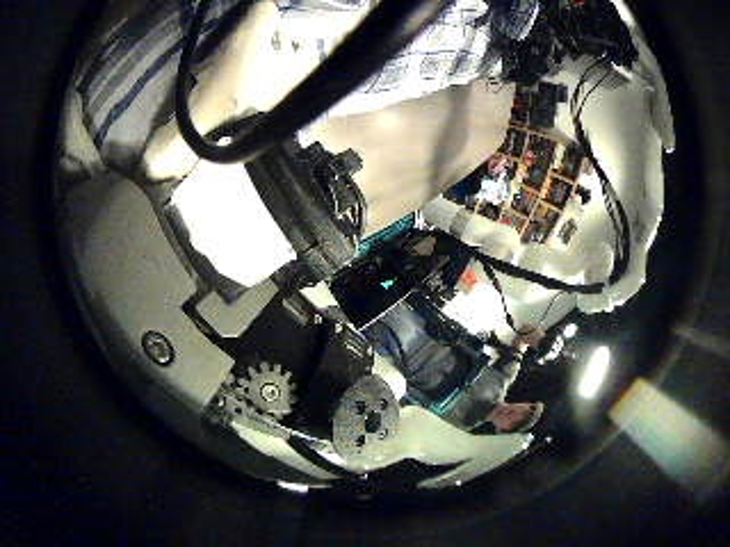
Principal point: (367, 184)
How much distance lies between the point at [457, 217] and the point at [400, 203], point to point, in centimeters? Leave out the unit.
25
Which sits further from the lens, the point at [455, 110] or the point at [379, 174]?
point at [455, 110]
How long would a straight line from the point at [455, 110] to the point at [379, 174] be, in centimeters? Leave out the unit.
23
